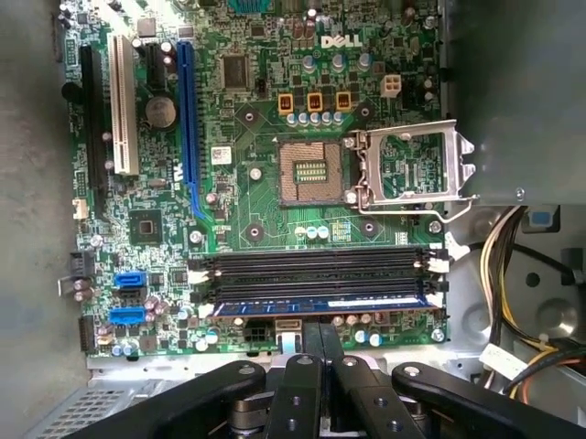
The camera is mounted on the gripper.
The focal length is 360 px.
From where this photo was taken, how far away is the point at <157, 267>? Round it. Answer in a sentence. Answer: By my estimate, the point at <157, 267> is 24 centimeters from the camera.
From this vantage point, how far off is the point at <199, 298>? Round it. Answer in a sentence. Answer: The depth at the point at <199, 298> is 22 centimeters.
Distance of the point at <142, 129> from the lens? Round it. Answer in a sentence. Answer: The camera is separated from the point at <142, 129> by 24 centimeters.
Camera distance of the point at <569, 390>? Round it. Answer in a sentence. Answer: The z-distance from the camera to the point at <569, 390> is 19 centimeters.
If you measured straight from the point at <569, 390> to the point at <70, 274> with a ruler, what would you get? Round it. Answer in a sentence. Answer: A string stretched from the point at <569, 390> to the point at <70, 274> would measure 30 centimeters.
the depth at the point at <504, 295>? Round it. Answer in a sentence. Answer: The point at <504, 295> lies at roughly 24 centimeters from the camera.
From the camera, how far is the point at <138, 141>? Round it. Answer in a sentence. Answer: The point at <138, 141> appears at a camera distance of 24 centimeters.
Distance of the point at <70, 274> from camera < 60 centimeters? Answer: yes
